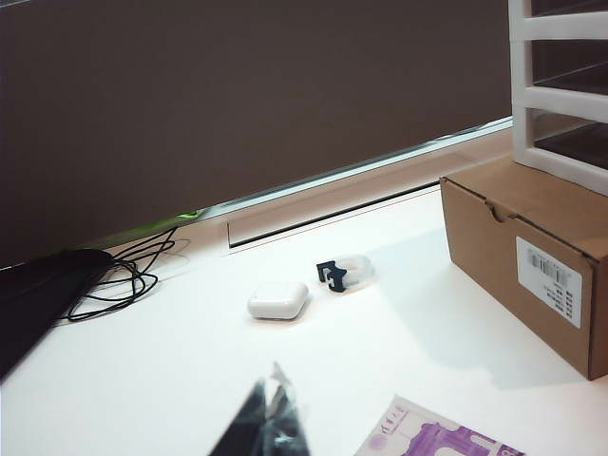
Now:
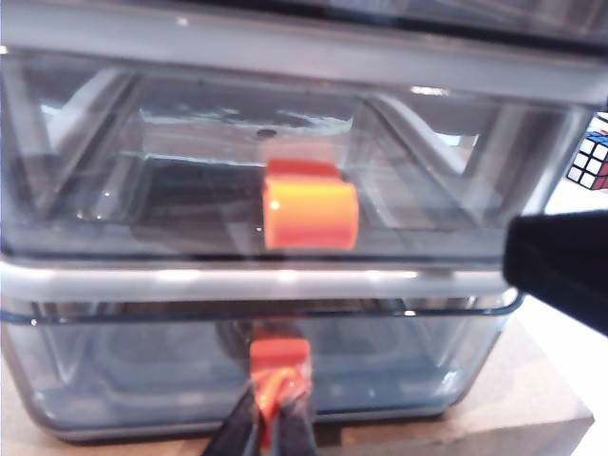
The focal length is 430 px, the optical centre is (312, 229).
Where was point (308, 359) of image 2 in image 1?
out of view
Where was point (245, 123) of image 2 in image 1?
out of view
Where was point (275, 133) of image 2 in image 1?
out of view
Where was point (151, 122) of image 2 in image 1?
out of view
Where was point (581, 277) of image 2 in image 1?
out of view
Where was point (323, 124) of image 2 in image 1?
out of view
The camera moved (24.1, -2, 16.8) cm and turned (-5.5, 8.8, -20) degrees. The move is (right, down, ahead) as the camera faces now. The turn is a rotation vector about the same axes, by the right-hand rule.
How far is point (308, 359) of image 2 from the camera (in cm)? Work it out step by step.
Same point in image 1: out of view, so can't triangulate
Depth ≈ 11.6 cm
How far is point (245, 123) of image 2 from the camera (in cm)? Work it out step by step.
Same point in image 1: out of view, so can't triangulate
Depth ≈ 8.3 cm
